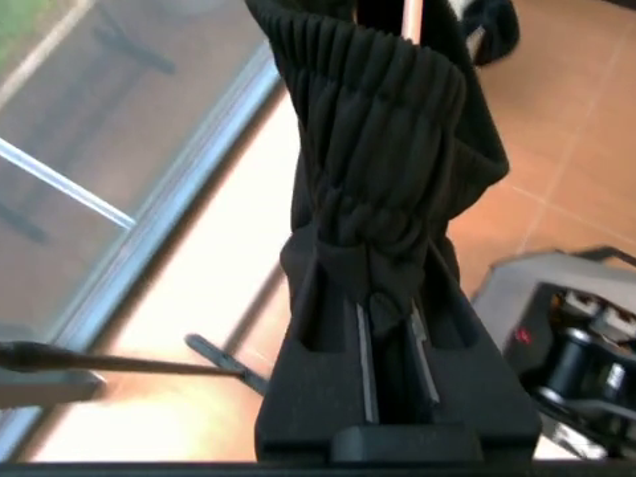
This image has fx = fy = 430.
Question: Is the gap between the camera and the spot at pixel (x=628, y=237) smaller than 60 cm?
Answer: Nope

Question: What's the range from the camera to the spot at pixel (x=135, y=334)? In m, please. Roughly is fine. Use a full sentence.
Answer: Seen from the camera, the spot at pixel (x=135, y=334) lies at a depth of 1.28 m.

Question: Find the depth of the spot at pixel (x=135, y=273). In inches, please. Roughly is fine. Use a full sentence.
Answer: From the viewpoint of this photo, the spot at pixel (x=135, y=273) is 53 in away.

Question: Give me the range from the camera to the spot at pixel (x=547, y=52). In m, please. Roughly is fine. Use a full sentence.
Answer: The z-distance from the camera to the spot at pixel (x=547, y=52) is 1.47 m.

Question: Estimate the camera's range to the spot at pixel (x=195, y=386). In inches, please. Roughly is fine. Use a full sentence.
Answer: The estimated depth of the spot at pixel (x=195, y=386) from the camera is 48 in.

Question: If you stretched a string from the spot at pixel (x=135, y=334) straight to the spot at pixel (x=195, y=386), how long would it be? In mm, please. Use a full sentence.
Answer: The 3D distance between the spot at pixel (x=135, y=334) and the spot at pixel (x=195, y=386) comes to 240 mm.

